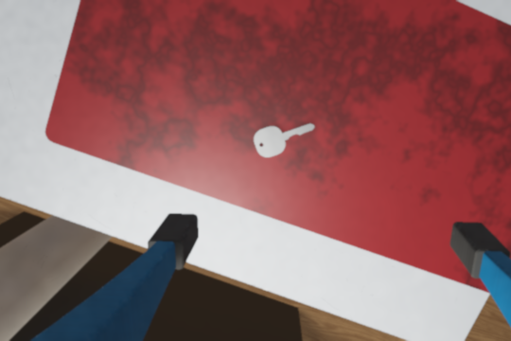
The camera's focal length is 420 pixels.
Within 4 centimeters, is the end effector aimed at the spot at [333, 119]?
Yep.

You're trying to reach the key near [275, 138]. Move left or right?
Left.

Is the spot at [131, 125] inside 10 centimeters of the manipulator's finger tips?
Nope.

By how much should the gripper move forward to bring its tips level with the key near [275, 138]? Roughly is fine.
Roughly 25 centimeters.

